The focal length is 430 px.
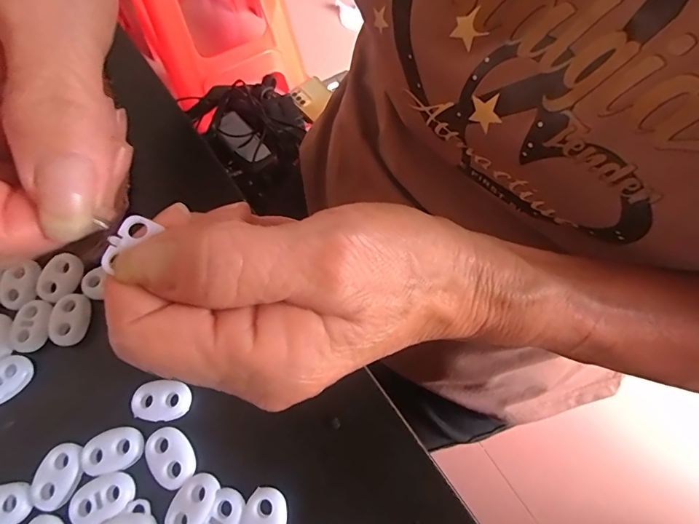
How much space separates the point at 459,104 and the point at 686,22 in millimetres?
76

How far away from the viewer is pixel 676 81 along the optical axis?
0.122 meters

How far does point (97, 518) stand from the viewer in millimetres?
153

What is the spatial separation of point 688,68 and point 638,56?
1.5cm

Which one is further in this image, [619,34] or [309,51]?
[309,51]

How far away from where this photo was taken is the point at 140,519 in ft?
0.502

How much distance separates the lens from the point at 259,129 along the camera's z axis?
27.38 inches

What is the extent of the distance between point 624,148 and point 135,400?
19.8 centimetres

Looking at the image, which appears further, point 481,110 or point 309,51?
point 309,51

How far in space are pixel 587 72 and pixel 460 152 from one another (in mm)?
66

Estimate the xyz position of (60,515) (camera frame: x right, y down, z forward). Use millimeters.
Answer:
(-106, 93, 157)

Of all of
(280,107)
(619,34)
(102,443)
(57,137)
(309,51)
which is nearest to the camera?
(57,137)

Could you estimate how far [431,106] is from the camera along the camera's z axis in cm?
19.2

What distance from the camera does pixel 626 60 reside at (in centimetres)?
13.3

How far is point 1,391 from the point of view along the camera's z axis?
0.563ft

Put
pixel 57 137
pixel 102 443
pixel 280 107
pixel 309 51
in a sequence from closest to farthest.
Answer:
pixel 57 137, pixel 102 443, pixel 280 107, pixel 309 51

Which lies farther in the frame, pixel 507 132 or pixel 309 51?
pixel 309 51

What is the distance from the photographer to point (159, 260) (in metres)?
0.113

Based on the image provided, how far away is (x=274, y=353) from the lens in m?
0.108

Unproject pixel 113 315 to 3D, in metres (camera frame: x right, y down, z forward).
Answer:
(-0.062, 0.014, 0.113)

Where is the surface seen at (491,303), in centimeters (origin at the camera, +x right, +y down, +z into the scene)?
(4.8, 1.4, 14.3)

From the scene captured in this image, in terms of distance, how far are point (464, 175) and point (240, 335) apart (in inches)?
5.86
